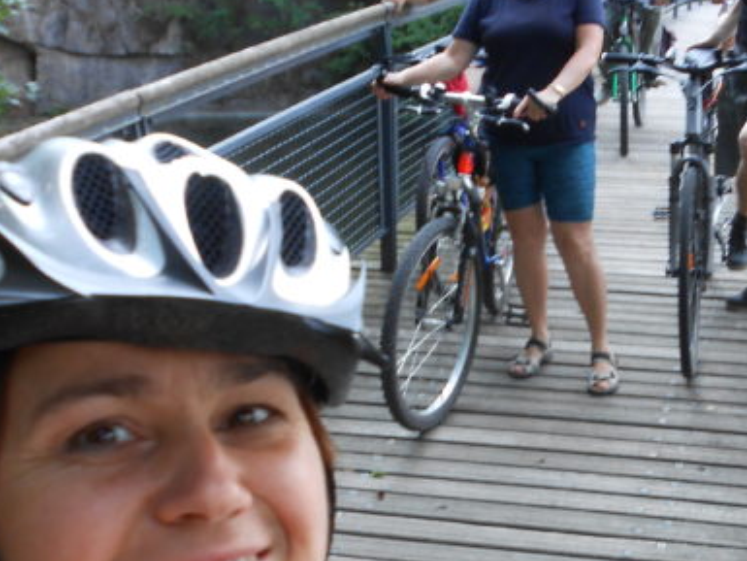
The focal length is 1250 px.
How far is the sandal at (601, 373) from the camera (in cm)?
422.9
